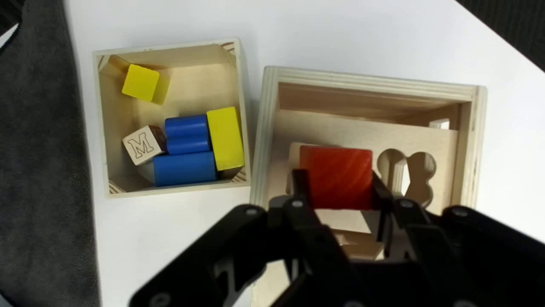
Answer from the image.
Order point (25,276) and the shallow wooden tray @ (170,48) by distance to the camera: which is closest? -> The shallow wooden tray @ (170,48).
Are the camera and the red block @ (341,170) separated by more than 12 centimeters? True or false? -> True.
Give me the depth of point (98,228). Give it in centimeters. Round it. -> 34 centimeters.
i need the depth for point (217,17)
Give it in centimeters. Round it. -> 34 centimeters.
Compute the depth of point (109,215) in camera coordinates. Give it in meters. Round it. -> 0.34 meters.
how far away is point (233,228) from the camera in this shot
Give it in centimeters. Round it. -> 11 centimeters.
